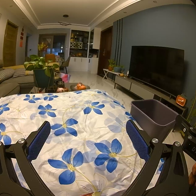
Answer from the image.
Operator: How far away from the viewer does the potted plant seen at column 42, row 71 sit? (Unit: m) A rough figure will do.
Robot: 0.57
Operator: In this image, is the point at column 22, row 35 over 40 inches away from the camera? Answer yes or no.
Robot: yes
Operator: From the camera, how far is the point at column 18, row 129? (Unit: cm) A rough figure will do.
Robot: 22
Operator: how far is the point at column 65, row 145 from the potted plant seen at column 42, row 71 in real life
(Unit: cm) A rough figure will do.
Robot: 57
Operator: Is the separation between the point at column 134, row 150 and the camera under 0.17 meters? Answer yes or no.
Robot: no
